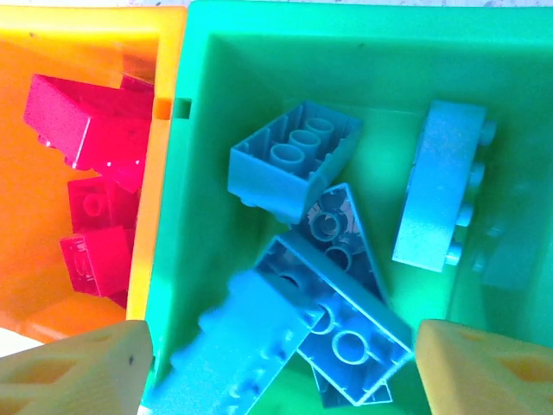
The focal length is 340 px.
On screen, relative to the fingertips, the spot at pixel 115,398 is lower.
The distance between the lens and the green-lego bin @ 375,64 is 0.107 m.
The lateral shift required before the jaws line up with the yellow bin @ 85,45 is 0.081 m to the left.
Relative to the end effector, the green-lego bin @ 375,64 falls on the right.
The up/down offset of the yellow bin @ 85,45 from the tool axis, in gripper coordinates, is 0.072 m up.
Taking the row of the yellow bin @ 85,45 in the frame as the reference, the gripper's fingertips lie below it.
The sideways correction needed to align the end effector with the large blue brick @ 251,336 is 0.010 m to the left.
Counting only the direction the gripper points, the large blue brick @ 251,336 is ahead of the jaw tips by 0.011 m.
